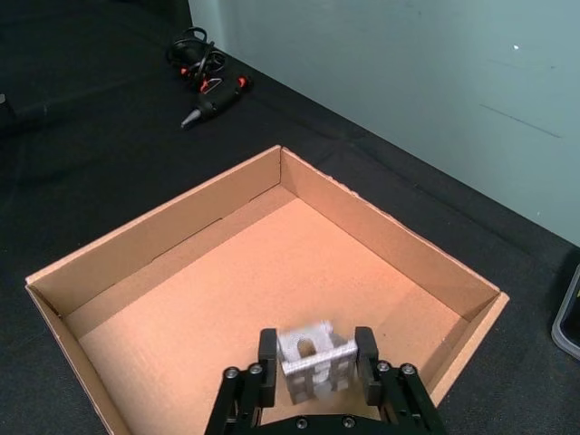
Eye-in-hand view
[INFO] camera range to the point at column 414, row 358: 22.1 cm
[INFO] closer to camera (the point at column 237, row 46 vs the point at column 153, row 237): the point at column 153, row 237
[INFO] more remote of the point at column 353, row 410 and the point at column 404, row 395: the point at column 353, row 410
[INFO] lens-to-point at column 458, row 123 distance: 59.5 cm
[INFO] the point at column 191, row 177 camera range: 33.0 cm
